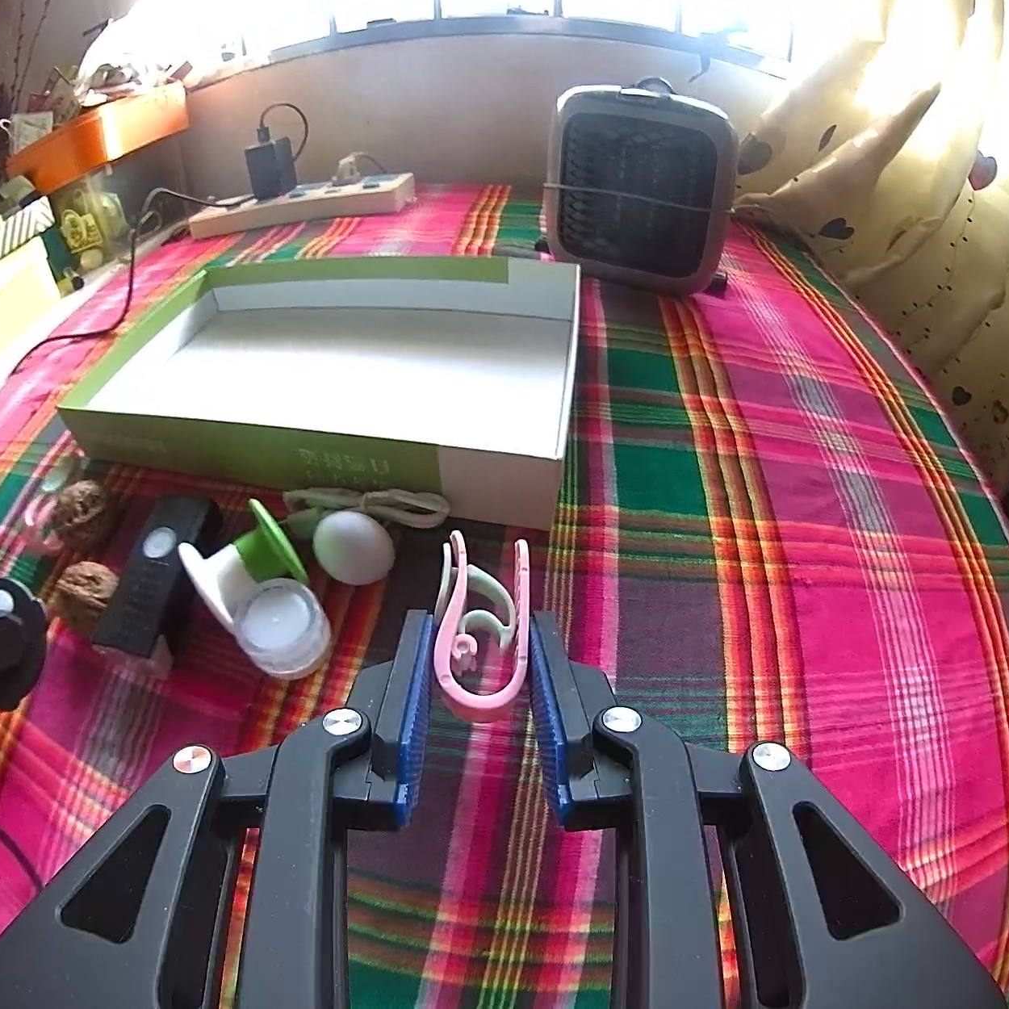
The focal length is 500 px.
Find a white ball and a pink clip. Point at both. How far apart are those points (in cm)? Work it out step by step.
White ball: pixel (349, 544), depth ≈ 14.5 cm
Pink clip: pixel (458, 646), depth ≈ 11.1 cm
Difference in the image plane ≈ 3.9 cm
Depth difference = 14.5 - 11.1 = 3.4 cm
Distance = sqrt(difference in the image plane^2 + depth difference^2) = sqrt(3.9^2 + 3.4^2) = 5.2 cm
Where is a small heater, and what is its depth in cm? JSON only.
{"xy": [641, 161], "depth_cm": 22.7}
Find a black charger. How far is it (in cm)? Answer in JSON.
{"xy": [269, 161], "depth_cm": 39.6}
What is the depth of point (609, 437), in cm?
20.0
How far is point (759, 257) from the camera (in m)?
0.364
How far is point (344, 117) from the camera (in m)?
0.472
